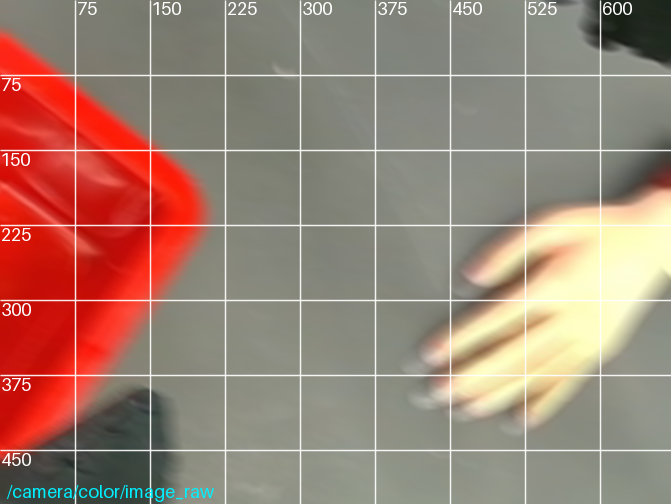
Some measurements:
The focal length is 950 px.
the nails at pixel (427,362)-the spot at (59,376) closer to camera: spot at (59,376)
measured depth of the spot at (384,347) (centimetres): 48.1
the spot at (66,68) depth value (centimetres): 44.3
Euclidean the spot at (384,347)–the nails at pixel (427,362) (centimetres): 2.5
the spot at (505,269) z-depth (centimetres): 50.9
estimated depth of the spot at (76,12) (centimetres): 45.2
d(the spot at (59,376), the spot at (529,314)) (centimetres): 26.1
